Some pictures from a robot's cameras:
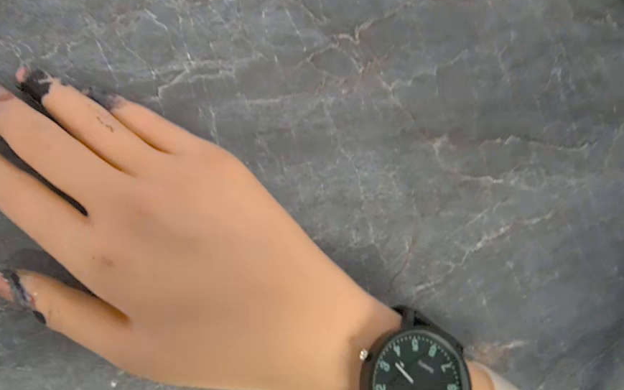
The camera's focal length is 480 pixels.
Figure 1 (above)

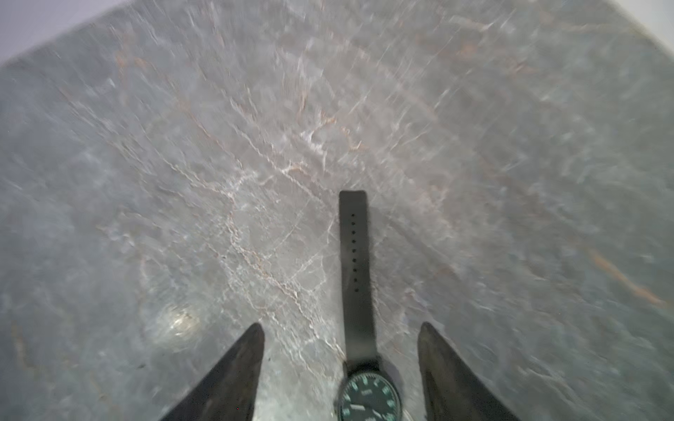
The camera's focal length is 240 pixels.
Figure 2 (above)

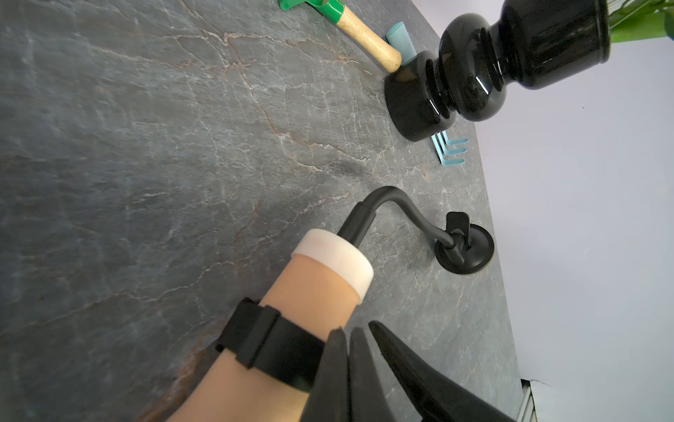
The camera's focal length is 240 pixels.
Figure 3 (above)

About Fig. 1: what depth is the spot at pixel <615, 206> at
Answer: The spot at pixel <615, 206> sits about 285 mm away.
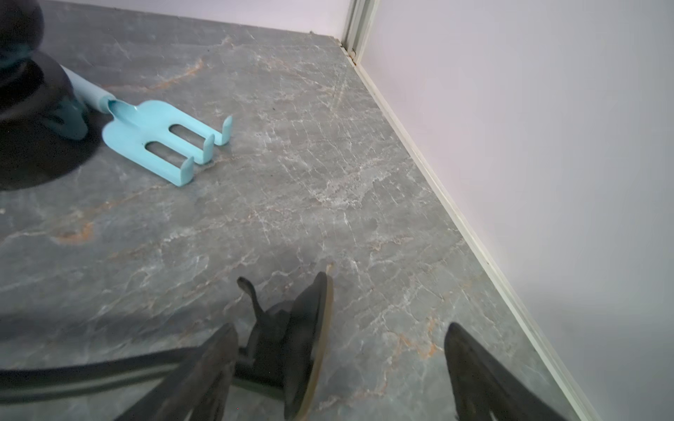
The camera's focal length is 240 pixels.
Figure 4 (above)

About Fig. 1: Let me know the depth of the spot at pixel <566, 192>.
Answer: The depth is 278 mm.
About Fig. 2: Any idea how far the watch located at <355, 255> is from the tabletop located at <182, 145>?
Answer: Around 160 mm, point to point.
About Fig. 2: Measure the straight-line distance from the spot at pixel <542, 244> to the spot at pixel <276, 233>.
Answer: That's roughly 200 mm.
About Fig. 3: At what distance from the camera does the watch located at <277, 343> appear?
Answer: The watch located at <277, 343> sits about 90 mm away.
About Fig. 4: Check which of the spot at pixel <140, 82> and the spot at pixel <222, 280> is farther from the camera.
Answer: The spot at pixel <140, 82> is deeper.
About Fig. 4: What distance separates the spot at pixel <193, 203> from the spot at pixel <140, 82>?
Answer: They're about 167 mm apart.
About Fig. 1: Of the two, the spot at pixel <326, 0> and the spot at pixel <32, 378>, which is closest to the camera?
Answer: The spot at pixel <32, 378>, it seems.
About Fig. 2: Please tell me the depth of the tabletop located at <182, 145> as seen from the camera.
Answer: Maybe 189 mm.
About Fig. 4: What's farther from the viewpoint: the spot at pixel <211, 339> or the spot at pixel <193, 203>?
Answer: It would be the spot at pixel <193, 203>.
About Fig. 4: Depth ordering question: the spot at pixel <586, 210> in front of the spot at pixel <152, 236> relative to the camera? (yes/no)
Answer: no
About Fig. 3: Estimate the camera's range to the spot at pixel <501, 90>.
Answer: The spot at pixel <501, 90> sits about 241 mm away.
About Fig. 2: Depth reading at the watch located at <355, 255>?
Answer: 172 mm.
